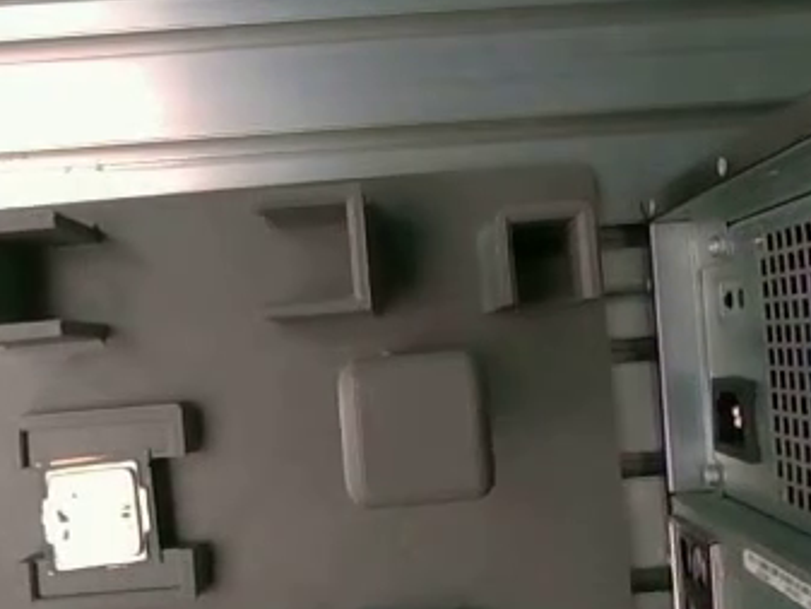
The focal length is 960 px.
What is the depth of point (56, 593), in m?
0.312
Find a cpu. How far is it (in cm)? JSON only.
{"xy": [99, 518], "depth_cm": 30.9}
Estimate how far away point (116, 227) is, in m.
0.327
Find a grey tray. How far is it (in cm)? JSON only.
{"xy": [253, 441], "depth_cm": 32.4}
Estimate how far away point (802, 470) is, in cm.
24.6
